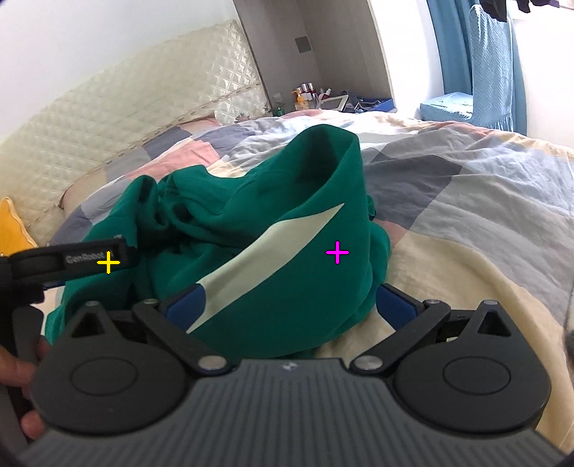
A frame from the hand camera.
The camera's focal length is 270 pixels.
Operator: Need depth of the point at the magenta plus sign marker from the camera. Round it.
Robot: 16 centimeters.
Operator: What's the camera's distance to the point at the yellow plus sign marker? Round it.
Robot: 17 centimeters.
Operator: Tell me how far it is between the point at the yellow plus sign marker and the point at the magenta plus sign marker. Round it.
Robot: 17 centimeters.
